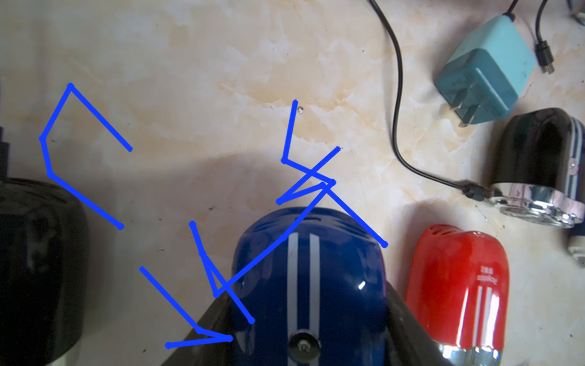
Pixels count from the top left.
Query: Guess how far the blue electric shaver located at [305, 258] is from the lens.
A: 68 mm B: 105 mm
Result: A
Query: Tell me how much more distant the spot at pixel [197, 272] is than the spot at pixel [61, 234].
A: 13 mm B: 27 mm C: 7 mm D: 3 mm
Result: B
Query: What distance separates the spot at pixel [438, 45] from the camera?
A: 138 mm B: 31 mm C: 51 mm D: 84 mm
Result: A
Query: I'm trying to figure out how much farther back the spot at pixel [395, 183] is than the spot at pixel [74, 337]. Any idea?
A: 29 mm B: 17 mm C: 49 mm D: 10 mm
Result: C
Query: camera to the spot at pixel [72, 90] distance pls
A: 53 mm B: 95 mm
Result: B
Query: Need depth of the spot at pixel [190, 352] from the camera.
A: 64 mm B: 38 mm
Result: A
